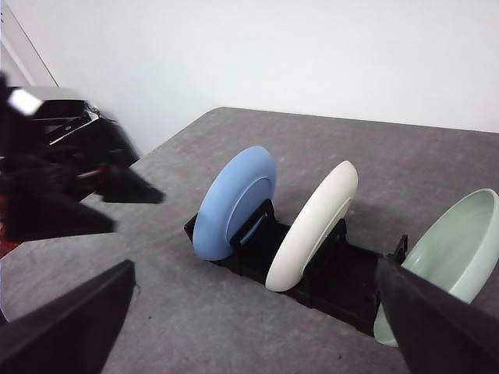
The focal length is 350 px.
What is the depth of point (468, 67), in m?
0.63
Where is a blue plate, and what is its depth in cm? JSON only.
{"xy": [245, 183], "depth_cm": 49.6}
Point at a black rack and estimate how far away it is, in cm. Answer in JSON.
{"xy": [338, 286], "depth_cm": 49.6}
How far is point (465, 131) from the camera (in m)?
0.70
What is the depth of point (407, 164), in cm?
67.3
